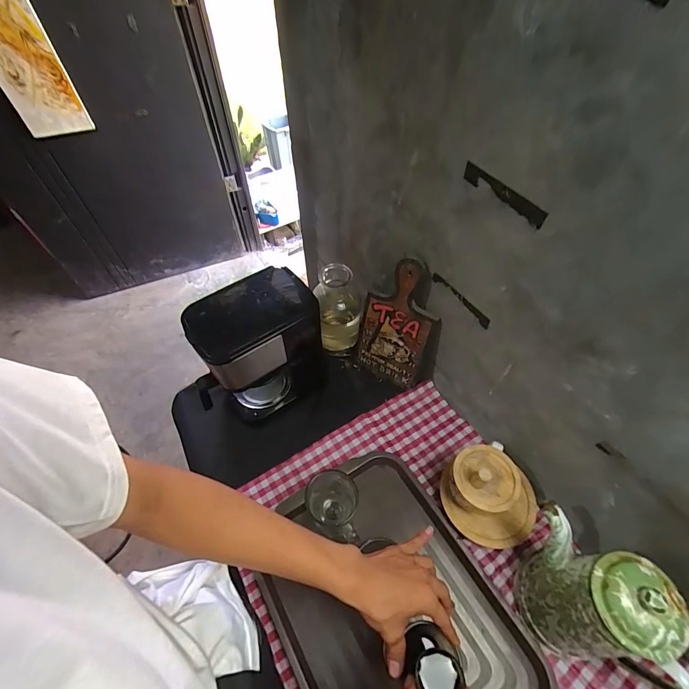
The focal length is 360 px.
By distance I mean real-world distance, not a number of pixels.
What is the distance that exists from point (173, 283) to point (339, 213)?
119.8cm

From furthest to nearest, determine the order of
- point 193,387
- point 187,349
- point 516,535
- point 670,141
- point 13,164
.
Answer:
point 187,349, point 13,164, point 193,387, point 516,535, point 670,141

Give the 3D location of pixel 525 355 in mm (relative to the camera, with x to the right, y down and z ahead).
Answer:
(249, 15, 494)

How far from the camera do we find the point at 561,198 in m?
0.361

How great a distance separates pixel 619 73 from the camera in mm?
275

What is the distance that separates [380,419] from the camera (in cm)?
71.2

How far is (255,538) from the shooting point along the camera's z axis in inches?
13.91

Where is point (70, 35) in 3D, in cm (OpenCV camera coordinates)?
(-66.5, -75.0, 86.9)

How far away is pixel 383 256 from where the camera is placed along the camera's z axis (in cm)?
69.4

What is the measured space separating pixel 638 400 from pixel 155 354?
1607 mm

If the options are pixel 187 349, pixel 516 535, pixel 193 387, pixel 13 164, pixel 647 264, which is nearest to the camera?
pixel 647 264

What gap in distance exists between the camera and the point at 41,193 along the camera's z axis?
122.2 centimetres

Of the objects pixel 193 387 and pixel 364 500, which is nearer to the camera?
pixel 364 500

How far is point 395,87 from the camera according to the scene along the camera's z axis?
472 mm

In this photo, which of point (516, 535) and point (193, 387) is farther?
point (193, 387)

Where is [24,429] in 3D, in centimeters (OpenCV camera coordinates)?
(-21.9, 5.8, 24.5)

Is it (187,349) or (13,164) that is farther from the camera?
(187,349)

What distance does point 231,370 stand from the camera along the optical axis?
1.737 feet

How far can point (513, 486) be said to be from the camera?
0.538 metres

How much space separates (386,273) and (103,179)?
1.121 metres

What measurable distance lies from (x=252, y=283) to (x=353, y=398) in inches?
13.02

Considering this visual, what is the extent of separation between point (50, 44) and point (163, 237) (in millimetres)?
674

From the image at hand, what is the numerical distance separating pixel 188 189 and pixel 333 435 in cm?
113.8
